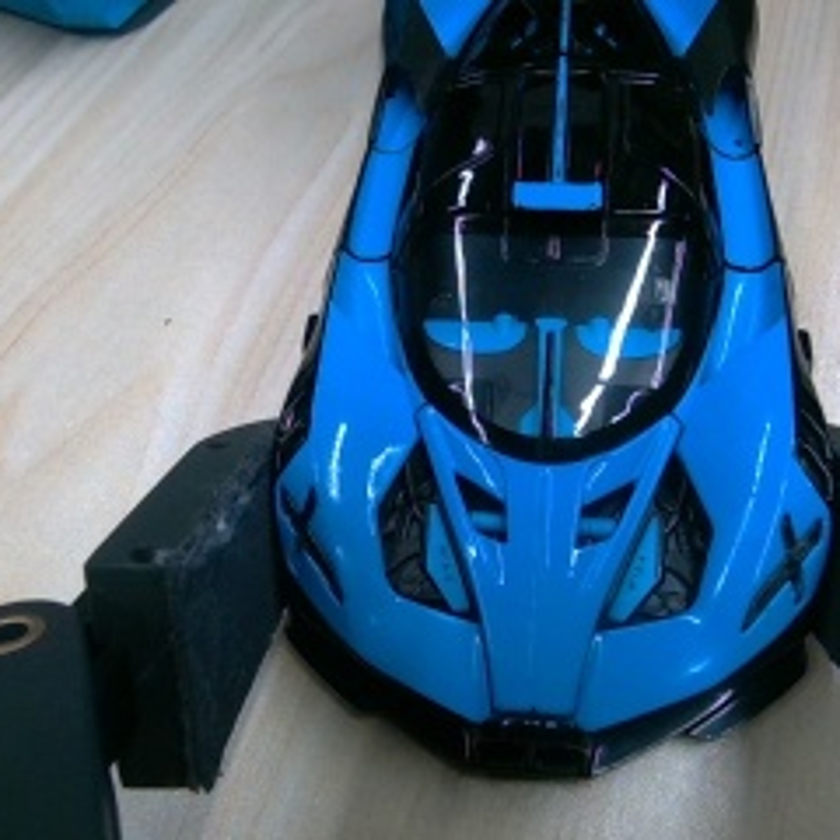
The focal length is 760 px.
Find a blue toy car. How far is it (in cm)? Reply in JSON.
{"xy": [554, 481], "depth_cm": 8.0}
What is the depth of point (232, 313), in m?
0.136
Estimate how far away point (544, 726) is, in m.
0.074
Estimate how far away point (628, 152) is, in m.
0.092
